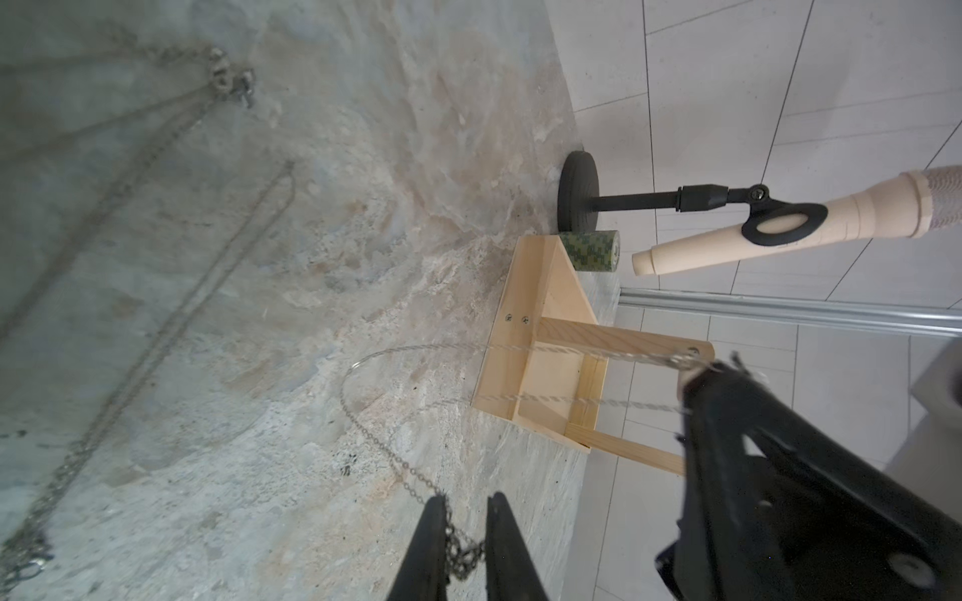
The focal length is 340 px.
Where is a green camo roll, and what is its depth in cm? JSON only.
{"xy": [594, 253], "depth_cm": 33.4}
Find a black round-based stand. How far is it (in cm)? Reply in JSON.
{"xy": [578, 193], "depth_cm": 36.8}
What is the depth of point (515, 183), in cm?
27.8
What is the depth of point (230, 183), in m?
0.116
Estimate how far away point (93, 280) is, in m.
0.092
